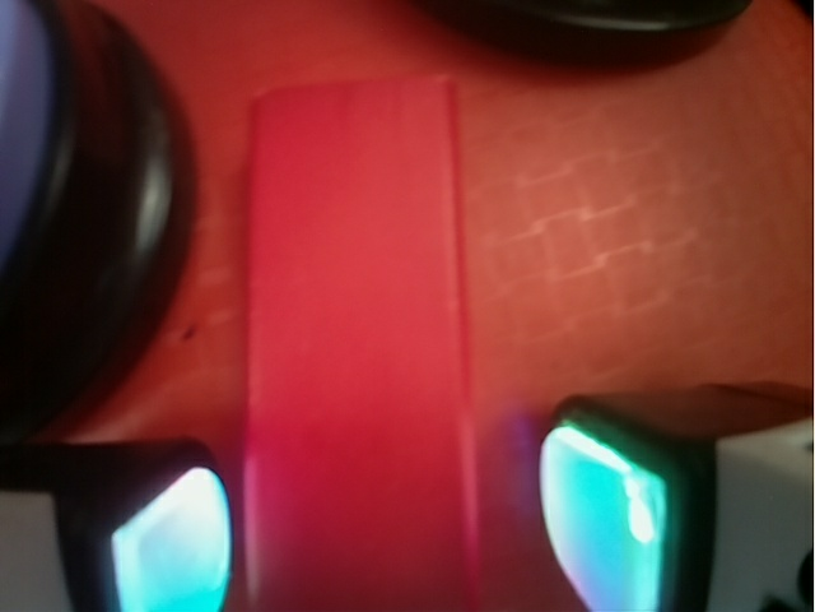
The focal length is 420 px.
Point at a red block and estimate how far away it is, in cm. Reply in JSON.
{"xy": [358, 343], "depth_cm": 5.3}
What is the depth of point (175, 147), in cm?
6.8
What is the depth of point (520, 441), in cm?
6.0
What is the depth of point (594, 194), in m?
0.065
